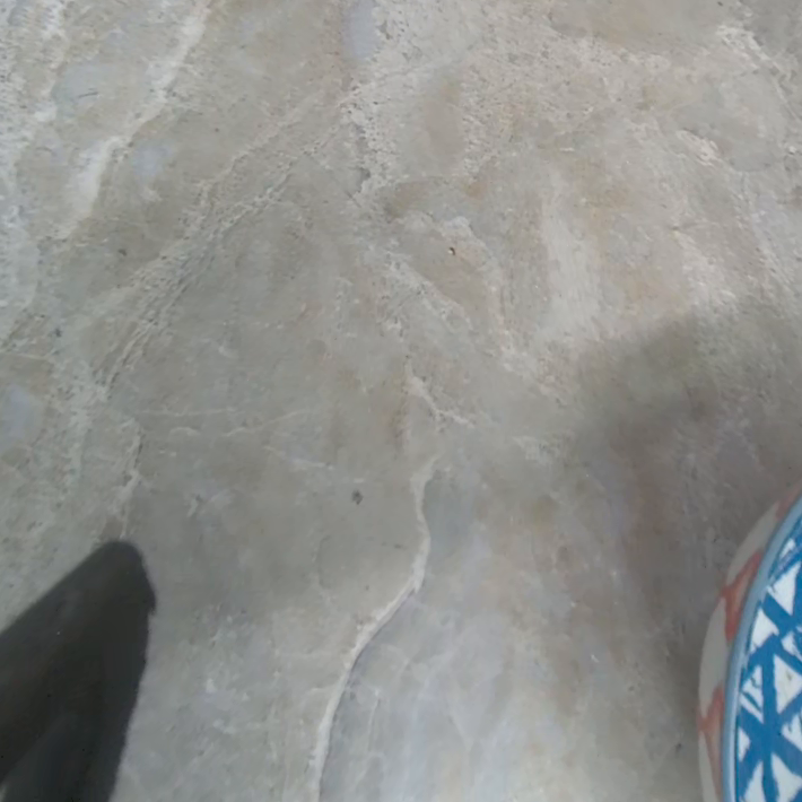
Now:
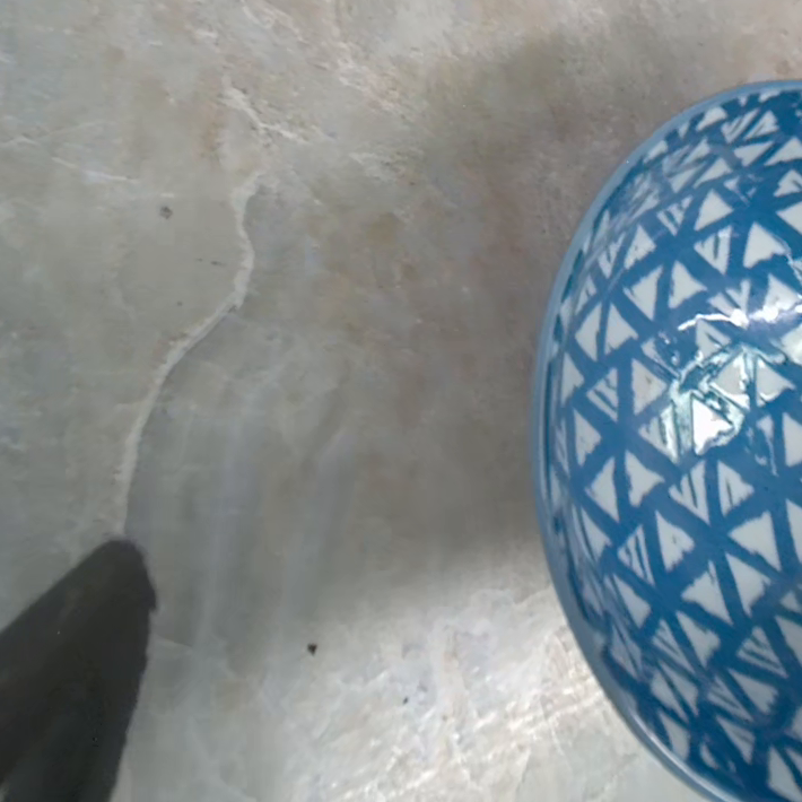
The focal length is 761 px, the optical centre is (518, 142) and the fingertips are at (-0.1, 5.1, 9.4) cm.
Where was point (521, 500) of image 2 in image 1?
[668, 795]
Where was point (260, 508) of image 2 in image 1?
[434, 796]
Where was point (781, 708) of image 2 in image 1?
out of view
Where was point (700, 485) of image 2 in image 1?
out of view
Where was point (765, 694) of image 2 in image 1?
out of view
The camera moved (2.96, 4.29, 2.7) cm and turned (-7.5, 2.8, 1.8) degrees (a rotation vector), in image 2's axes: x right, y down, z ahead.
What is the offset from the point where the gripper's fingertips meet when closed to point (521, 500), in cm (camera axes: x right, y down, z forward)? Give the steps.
Match in image 1: (668, 795)
Lens distortion: small, but non-square pixels can throw off triangulation
Estimated depth ≈ 17.1 cm
Right of the camera ≈ 0.1 cm
Down from the camera ≈ 7.5 cm
Offset = (right, down, depth) − fingertips = (0.1, 7.5, 17.1) − (-0.1, 5.1, 9.4) = (0.2, 2.4, 7.7) cm
If I closed now, would that point be between the fingertips? no
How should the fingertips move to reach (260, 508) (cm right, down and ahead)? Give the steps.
Match in image 1: (434, 796)
Lens distortion: small
With the camera's turn undone = (434, 796) rotated by (7.5, -2.8, -1.8) degrees = (423, 645)
Shift in x = 423 − 260 = 163 px
Pixels from centre = 423 − 518 = -95 px
Depth = (focal length × move right − pixels from centre × move ahead) ÷ shift = (761 × 2.96 − (-95) × 2.7) ÷ 163 = (2252.56 − (-256.5)) ÷ 163 = 2509.06 ÷ 163 = 15.4 cm
Right of the camera ≈ -5.2 cm
Down from the camera ≈ 6.9 cm
Offset = (right, down, depth) − fingertips = (-5.2, 6.9, 15.4) − (-0.1, 5.1, 9.4) = (-5.1, 1.8, 6.0) cm
If I closed now, would that point be between the fingertips? no
